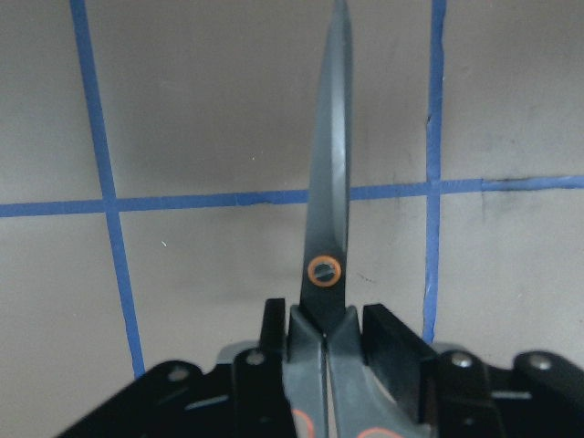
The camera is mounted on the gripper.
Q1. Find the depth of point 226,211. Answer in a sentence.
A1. The z-distance from the camera to point 226,211 is 31.1 centimeters.

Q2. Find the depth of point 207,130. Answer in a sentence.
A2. The z-distance from the camera to point 207,130 is 29.7 centimeters.

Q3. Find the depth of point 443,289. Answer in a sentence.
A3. The z-distance from the camera to point 443,289 is 33.4 centimeters.

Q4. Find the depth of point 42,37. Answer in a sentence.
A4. The z-distance from the camera to point 42,37 is 27.8 centimeters.

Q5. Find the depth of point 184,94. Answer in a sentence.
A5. The z-distance from the camera to point 184,94 is 29.0 centimeters.

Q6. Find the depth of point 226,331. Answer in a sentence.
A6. The z-distance from the camera to point 226,331 is 33.6 centimeters.

